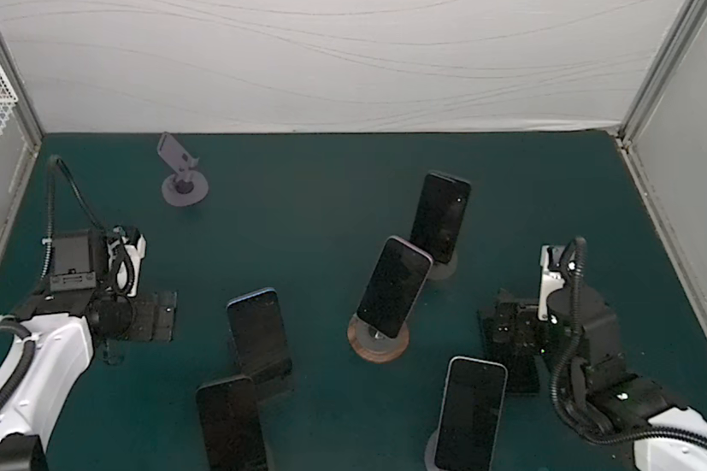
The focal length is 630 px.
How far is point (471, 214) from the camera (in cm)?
95.3
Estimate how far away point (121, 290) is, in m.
0.770
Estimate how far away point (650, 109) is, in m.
1.208
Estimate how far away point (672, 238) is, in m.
1.151
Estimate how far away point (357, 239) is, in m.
0.864
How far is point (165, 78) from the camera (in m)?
1.182
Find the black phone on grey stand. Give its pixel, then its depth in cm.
(504, 338), 81.4 cm
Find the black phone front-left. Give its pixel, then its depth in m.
(231, 420), 0.757 m
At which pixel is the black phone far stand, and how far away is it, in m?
(438, 223), 0.991 m
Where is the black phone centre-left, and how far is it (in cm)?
(256, 320), 82.3 cm
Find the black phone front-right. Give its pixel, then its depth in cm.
(470, 420), 78.3 cm
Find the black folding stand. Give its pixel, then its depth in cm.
(276, 382), 88.4 cm
